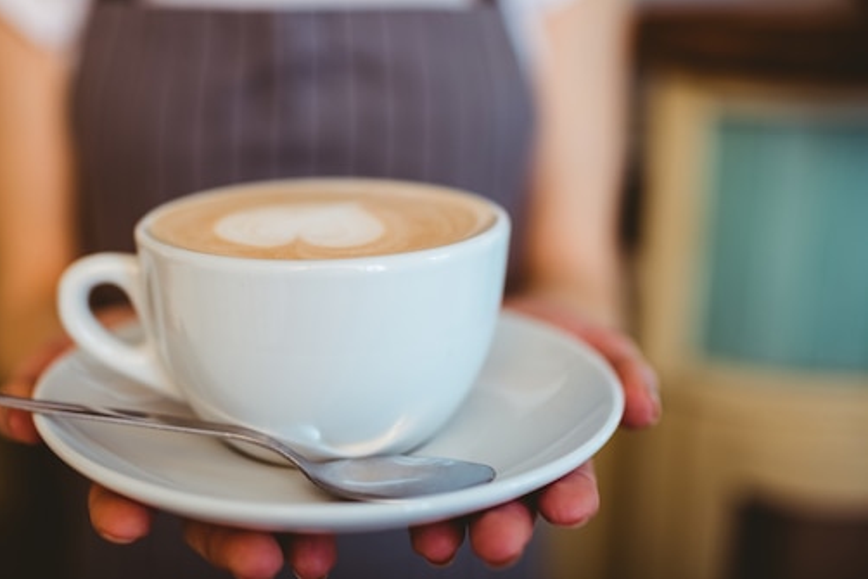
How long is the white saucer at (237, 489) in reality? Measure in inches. I'd guess 5.7 in.
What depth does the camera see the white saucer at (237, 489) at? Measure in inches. 15.1 in.
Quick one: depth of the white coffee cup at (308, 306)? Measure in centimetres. It's 37.9 cm away.
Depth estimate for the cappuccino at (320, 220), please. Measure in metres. Close to 0.423 m.
